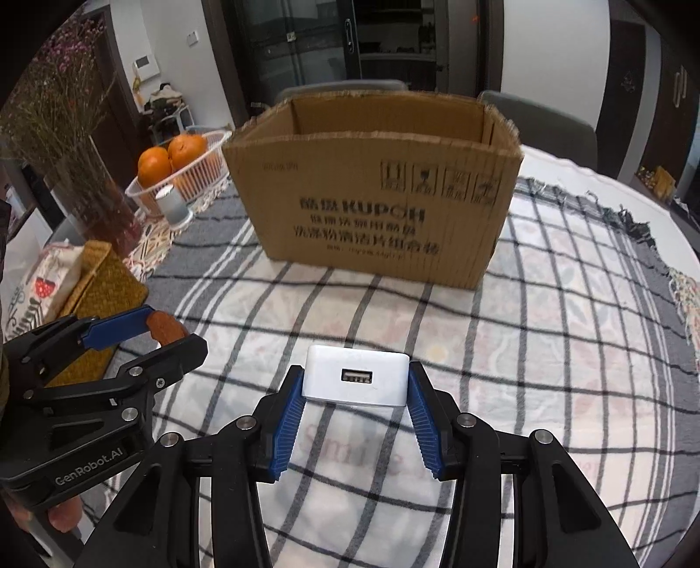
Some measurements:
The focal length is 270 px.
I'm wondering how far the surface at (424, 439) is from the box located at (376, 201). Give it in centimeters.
~16.5 cm
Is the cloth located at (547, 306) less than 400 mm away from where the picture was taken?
Yes
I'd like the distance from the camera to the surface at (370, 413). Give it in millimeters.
198 mm or so.
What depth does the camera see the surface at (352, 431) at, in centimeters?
Estimated at 19.1 cm.
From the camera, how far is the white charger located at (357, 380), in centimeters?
About 10.3 cm.
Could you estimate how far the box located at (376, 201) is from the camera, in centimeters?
About 19.3 cm.
